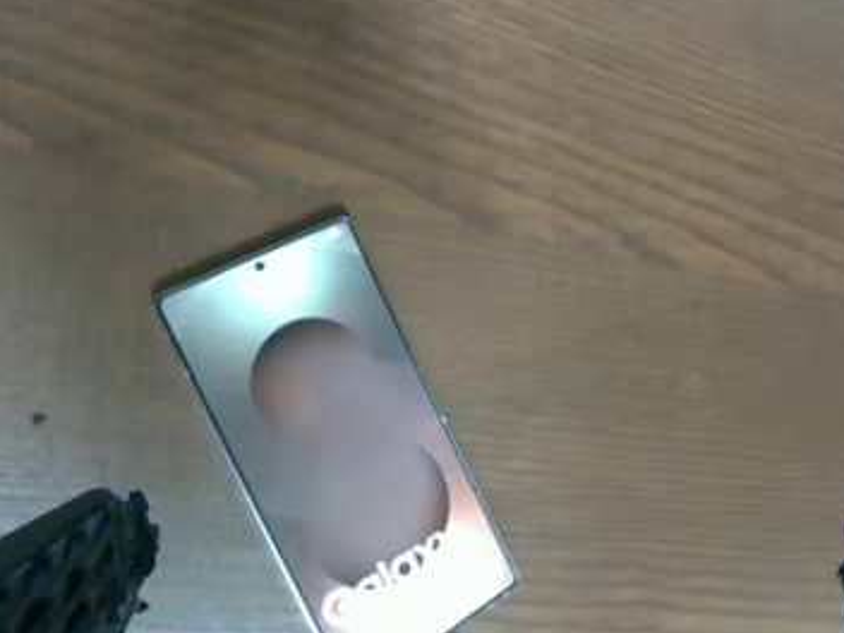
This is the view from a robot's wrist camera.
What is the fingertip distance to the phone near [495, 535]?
The distance from the fingertips to the phone near [495, 535] is 23.2 centimetres.
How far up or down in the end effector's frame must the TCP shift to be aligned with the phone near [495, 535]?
The up/down offset of the phone near [495, 535] from the tool axis, in the gripper's frame, is 16.5 centimetres down.
